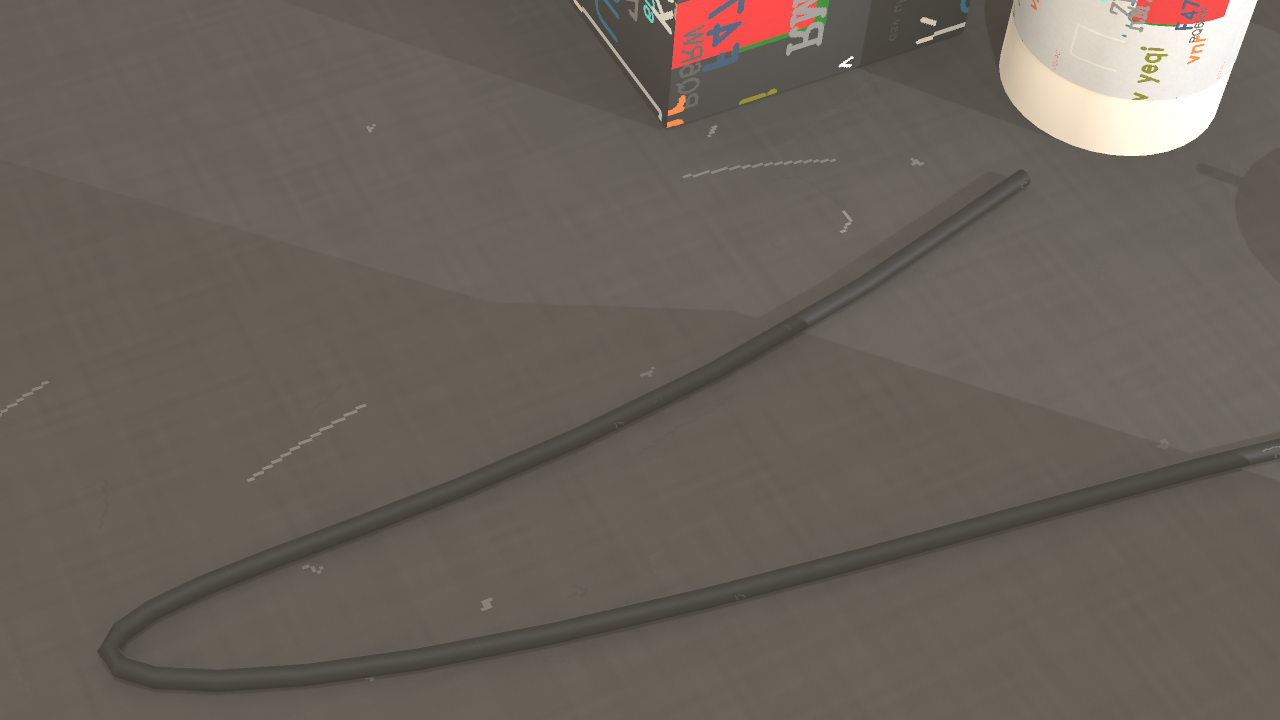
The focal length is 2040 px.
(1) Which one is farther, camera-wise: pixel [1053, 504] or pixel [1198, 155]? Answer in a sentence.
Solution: Pixel [1198, 155] sits farther back.
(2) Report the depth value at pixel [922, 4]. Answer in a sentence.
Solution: The camera is 16.4 inches from pixel [922, 4].
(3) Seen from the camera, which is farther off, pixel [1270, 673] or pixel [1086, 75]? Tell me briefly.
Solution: Farther: pixel [1086, 75]
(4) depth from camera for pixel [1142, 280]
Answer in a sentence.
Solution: It's about 15.2 inches away.
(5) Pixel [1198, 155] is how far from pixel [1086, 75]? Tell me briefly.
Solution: 1.3 inches
